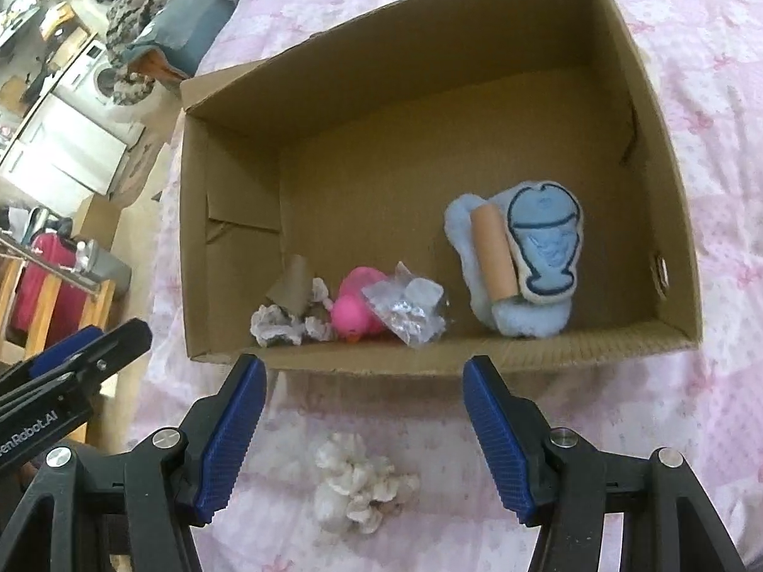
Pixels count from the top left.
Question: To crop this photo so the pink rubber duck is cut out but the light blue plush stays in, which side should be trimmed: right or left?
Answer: left

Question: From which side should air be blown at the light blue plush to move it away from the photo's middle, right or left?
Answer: left

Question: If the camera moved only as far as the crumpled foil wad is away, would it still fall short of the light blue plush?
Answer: no

